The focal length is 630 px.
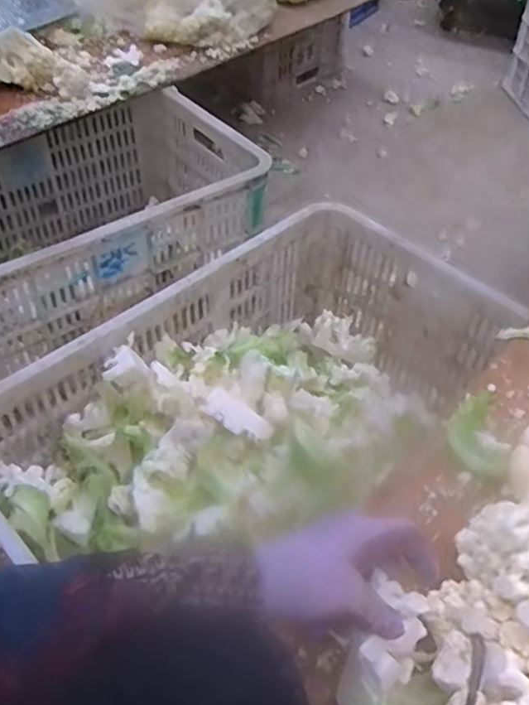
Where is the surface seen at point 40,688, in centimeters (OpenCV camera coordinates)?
(-11.5, 17.3, 31.2)

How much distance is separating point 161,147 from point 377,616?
1.12 metres

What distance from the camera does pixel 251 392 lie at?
777mm

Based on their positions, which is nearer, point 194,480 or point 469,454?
point 469,454

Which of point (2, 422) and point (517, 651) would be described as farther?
point (2, 422)

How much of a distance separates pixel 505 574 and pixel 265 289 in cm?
60.3

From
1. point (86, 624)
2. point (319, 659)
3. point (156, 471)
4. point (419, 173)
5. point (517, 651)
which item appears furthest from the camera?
point (419, 173)

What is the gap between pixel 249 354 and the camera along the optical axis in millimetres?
762

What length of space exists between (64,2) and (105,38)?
0.400ft

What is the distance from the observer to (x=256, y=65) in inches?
67.99

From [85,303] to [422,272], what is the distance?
1.580 ft

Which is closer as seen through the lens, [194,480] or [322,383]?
[194,480]

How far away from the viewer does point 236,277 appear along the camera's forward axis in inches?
34.54

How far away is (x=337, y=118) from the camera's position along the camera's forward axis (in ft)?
5.68

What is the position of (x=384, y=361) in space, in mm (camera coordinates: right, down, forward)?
(191, 17, 1013)

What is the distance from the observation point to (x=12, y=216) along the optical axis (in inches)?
46.63

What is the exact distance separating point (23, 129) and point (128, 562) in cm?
87.9

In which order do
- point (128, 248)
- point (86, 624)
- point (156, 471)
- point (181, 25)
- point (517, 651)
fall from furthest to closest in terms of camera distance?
point (181, 25), point (128, 248), point (156, 471), point (517, 651), point (86, 624)

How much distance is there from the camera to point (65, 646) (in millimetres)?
321

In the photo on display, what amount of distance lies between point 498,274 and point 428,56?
108.2cm

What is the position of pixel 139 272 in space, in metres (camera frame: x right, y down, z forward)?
(-0.189, -0.118, 0.956)

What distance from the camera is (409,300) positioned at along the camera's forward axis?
908 millimetres

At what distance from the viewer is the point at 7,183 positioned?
1.13 metres
